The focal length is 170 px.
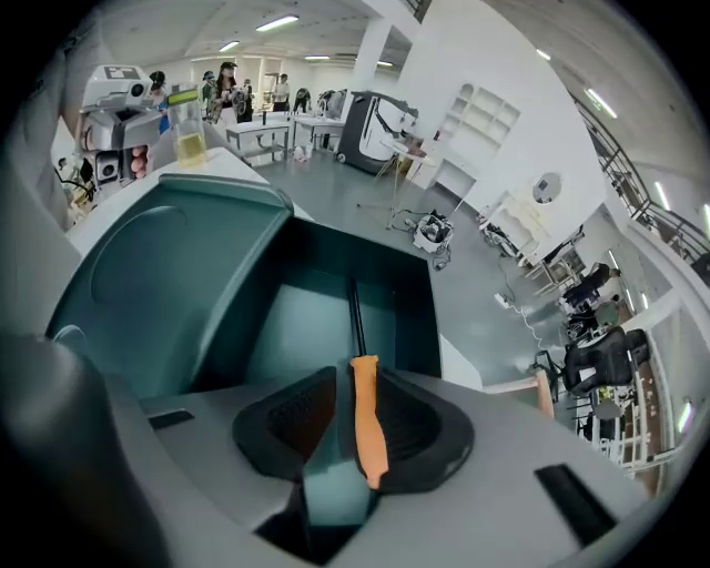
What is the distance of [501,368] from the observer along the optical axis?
1.049 metres

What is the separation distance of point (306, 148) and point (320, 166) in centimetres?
36.6

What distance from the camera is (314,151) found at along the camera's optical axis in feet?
6.967

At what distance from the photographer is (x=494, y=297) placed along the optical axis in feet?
4.756

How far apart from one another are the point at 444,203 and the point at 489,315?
183.0cm

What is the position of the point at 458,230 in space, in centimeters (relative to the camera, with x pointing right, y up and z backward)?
(134.0, 71.8, -195.1)

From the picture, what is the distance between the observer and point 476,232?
2.126 m

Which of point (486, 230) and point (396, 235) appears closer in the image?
point (396, 235)

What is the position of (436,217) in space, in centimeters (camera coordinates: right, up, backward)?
(85.3, 71.5, -162.7)

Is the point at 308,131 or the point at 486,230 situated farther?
the point at 486,230

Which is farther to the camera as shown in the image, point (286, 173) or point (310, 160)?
point (310, 160)

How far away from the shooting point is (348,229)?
136.6cm

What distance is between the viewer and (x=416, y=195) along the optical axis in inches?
83.14

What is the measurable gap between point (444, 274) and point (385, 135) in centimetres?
124.5

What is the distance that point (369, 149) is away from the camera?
1.788 meters

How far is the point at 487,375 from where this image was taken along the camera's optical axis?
0.991 meters

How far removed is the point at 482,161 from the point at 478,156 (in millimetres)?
86
